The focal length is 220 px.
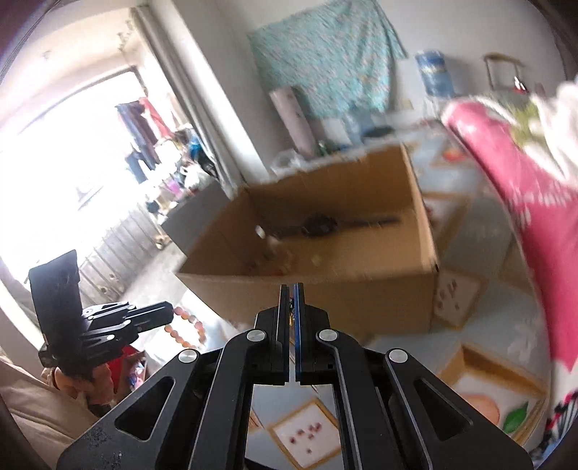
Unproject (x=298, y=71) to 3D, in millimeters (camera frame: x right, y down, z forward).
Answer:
(31, -1418, 1525)

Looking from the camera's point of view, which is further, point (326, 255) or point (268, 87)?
point (268, 87)

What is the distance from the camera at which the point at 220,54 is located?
127.7cm

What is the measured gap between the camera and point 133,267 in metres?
1.927

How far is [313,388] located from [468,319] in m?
0.160

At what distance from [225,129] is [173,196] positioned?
0.678 m

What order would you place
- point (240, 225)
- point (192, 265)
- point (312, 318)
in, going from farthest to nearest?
point (240, 225)
point (192, 265)
point (312, 318)

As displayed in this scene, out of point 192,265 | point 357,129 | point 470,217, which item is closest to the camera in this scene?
point 470,217

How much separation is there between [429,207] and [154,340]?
1.767ft

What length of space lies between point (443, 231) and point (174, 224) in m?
1.526

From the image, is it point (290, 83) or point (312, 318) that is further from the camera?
point (290, 83)

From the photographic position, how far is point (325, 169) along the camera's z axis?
12.27 inches

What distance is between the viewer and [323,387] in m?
0.175

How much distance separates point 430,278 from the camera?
12.1cm

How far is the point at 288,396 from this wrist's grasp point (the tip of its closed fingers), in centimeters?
13.1

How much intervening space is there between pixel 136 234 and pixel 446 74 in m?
3.136

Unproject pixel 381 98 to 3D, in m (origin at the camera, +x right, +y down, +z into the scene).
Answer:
(0.701, -1.122, 1.447)

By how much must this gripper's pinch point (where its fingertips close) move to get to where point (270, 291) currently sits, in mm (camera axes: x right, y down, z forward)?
(-22, 10, 59)

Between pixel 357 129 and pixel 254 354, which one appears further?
pixel 357 129

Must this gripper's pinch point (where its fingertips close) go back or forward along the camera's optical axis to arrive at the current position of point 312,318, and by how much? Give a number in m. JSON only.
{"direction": "back", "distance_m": 0.036}

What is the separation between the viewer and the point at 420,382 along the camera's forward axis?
0.162 ft

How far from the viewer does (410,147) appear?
45.2cm

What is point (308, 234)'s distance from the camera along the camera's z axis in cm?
36.0

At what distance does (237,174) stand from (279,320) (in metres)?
1.884

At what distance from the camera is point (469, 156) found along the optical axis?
0.319 meters

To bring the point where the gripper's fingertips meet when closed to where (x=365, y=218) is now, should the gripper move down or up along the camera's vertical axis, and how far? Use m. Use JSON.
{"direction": "up", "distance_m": 0.065}

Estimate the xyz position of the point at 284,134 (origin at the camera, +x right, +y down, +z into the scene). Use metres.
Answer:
(-0.095, -0.938, 1.882)
